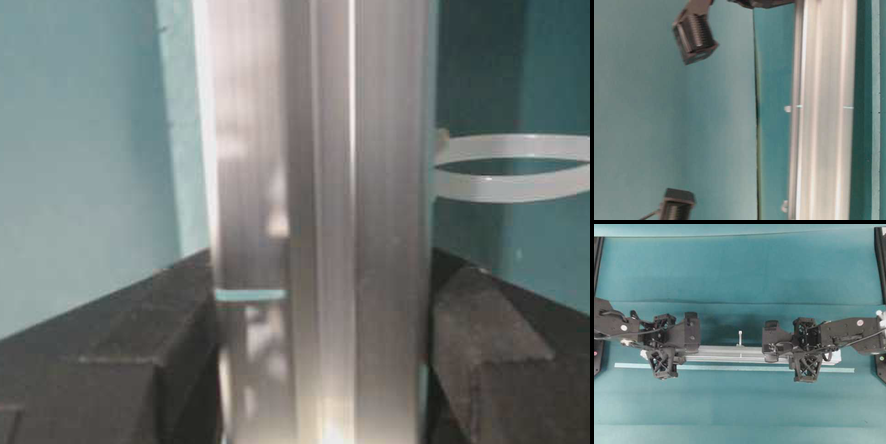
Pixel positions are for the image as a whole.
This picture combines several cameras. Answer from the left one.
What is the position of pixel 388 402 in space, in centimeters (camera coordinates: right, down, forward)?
(1.3, 2.4, 11.7)

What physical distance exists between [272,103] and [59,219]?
101mm

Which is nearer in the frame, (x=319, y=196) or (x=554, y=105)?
(x=319, y=196)

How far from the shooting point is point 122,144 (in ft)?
0.61

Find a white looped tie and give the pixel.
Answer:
[536, 165]

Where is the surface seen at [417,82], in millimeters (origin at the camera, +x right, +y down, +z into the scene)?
(15, -17, 106)

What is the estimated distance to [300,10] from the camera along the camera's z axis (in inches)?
4.13

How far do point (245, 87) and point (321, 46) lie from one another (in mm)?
11

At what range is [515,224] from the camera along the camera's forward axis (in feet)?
0.64

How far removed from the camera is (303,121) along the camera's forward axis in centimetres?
10.8

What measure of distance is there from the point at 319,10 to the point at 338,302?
0.123 feet

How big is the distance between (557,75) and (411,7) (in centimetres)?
8.6

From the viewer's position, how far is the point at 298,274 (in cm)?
11.3

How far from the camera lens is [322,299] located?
11.4 centimetres

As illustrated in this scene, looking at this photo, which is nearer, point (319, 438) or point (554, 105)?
point (319, 438)

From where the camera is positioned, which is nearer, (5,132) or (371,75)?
(371,75)

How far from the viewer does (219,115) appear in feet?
0.35

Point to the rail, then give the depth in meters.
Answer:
(324, 85), 0.107 meters

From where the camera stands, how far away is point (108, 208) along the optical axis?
193mm
